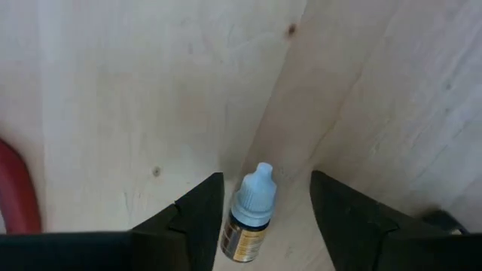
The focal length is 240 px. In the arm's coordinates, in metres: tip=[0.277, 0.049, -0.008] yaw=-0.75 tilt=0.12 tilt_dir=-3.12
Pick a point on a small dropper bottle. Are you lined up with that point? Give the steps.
Small dropper bottle: pixel (250, 214)
Spot straight below the gripper: (265, 180)
Offset right in the picture ≈ -0.005 m
Offset up in the picture ≈ -0.002 m
Picture right, in the arm's axes = (cos(yaw), sin(yaw)) = (cos(-0.75), sin(-0.75)) = (0.732, -0.682)
Picture up, in the arm's axes = (-sin(yaw), cos(yaw)) = (0.682, 0.732)
Move = offset right × picture right + offset up × picture up = -0.005 × (0.732, -0.682) + (-0.002) × (0.682, 0.732) = (-0.005, 0.002) m
New position = tip + move = (0.277, 0.049) + (-0.005, 0.002) = (0.272, 0.051) m
Distance to move = √((-0.005)² + 0.002²) = 0.005 m
Lined up (within 0.02 m)? 0.005 < 0.02, so yes
